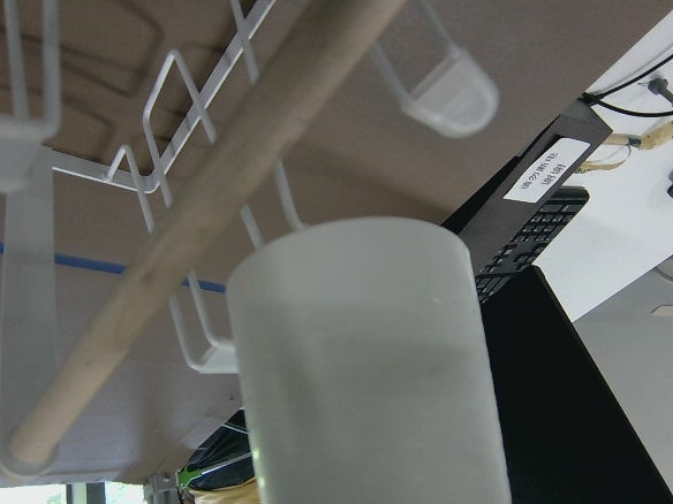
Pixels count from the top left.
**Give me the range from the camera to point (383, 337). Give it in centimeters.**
About 11.4cm.

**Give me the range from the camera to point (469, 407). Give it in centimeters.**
About 12.1cm.

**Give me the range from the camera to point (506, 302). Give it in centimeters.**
About 52.0cm.

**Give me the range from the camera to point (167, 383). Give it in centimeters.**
About 53.4cm.

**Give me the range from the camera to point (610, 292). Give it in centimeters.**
About 100.1cm.

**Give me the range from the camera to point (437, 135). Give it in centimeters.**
About 37.7cm.

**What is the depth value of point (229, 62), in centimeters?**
About 27.3cm.

